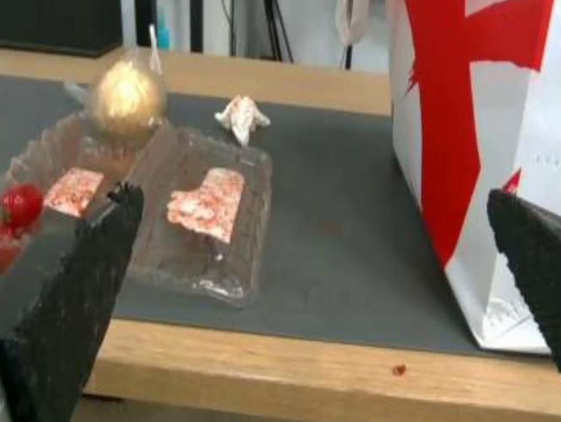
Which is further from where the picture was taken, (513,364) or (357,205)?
(357,205)

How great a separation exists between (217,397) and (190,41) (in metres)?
1.413

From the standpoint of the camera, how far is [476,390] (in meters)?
0.261

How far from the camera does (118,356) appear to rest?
256 millimetres

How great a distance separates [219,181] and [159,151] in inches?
2.94

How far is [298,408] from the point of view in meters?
0.263

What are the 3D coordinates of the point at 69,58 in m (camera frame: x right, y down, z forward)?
(-0.373, -0.202, 0.735)

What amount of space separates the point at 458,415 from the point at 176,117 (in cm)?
41.8

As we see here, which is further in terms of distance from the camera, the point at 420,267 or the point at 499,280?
the point at 420,267

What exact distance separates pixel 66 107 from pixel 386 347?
1.525ft

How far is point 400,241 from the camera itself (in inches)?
14.50

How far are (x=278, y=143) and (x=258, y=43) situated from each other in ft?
8.593

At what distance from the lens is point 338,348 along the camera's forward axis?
0.898 ft

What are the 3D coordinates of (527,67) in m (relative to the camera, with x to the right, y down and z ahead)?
(0.135, -0.059, 0.225)

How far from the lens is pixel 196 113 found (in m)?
0.561

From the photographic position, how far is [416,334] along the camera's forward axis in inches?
11.30

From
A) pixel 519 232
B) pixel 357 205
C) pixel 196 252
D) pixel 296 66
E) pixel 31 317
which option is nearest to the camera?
pixel 31 317

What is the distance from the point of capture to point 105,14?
764mm

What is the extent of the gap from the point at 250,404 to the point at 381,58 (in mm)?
2933

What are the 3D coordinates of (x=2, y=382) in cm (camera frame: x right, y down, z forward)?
(-4.7, 2.2, 7.1)

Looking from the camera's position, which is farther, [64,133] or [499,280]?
[64,133]

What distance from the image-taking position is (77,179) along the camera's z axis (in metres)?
0.369

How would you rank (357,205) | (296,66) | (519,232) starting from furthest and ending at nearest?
(296,66) → (357,205) → (519,232)
